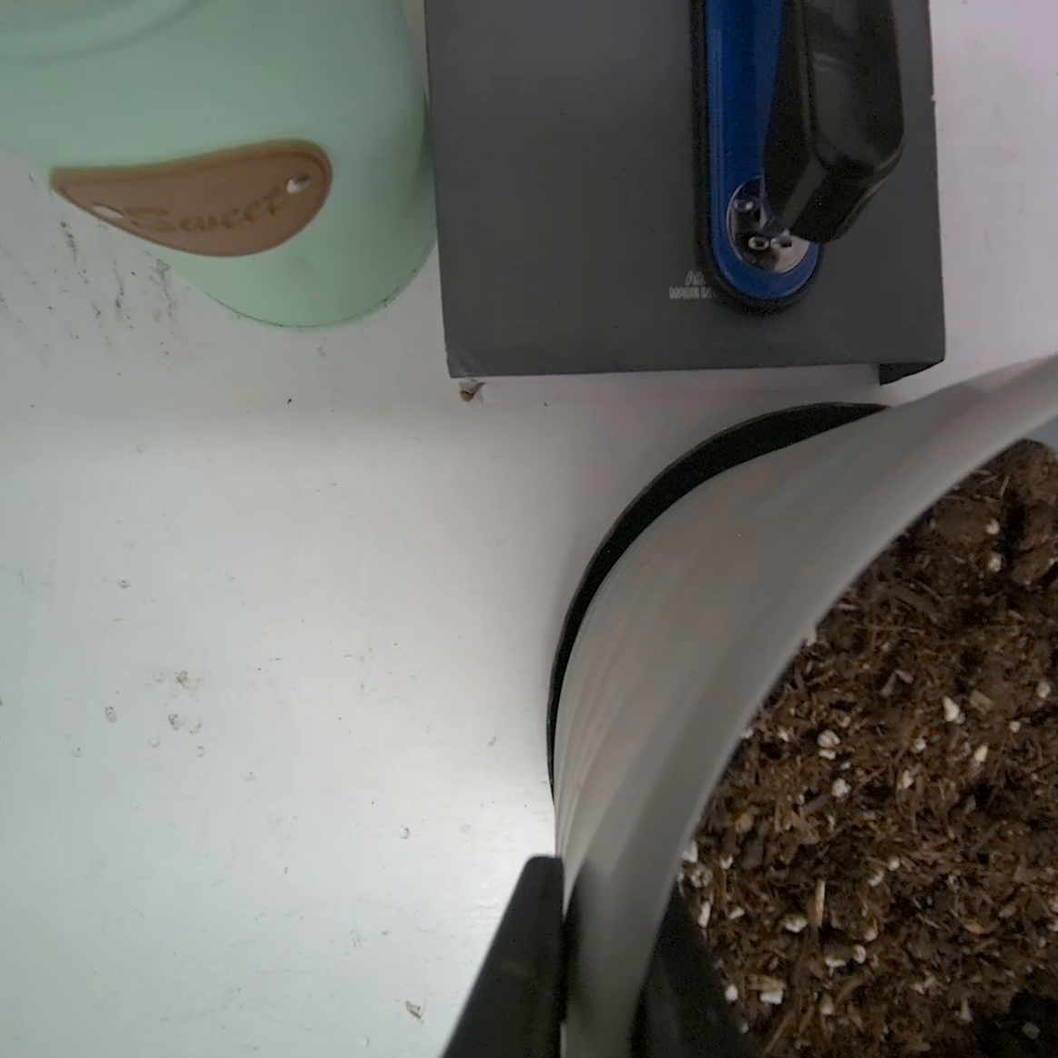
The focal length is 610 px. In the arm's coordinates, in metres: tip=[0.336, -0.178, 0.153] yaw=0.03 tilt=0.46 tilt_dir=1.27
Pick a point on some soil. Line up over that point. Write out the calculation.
Soil: at (978, 862)
Going straight down, the gripper lands at: (601, 885)
Error right in the image ≈ 0.101 m
Error up in the image ≈ -0.027 m (measured parallel to the ground, though from here the point appears above the landing spot)
Image right, in the arm's axes = (cos(yaw), sin(yaw)) = (cos(0.03), sin(0.03)) = (1.000, 0.030)
Image up, in the arm's axes = (-sin(yaw), cos(yaw)) = (-0.030, 1.000)
Move = error right × image right + error up × image up = 0.101 × (1.000, 0.030) + (-0.027) × (-0.030, 1.000) = (0.102, -0.024) m
New position = tip + move = (0.336, -0.178) + (0.102, -0.024) = (0.438, -0.202) m
Length of the move = √(0.102² + (-0.024)²) = 0.105 m
Lined up already (within 0.02 m)? 0.105 ≥ 0.02, so no
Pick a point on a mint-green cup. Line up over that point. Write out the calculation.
Mint-green cup: at (97, 85)
Going straight down, the gripper lands at: (601, 885)
Error right in the image ≈ -0.082 m
Error up in the image ≈ 0.124 m
Image right, in the arm's axes = (cos(yaw), sin(yaw)) = (cos(0.03), sin(0.03)) = (1.000, 0.030)
Image up, in the arm's axes = (-sin(yaw), cos(yaw)) = (-0.030, 1.000)
Move = error right × image right + error up × image up = -0.082 × (1.000, 0.030) + 0.124 × (-0.030, 1.000) = (-0.086, 0.122) m
New position = tip + move = (0.336, -0.178) + (-0.086, 0.122) = (0.250, -0.056) m
Length of the move = √((-0.086)² + 0.122²) = 0.149 m
Lined up already (within 0.02 m)? 0.149 ≥ 0.02, so no
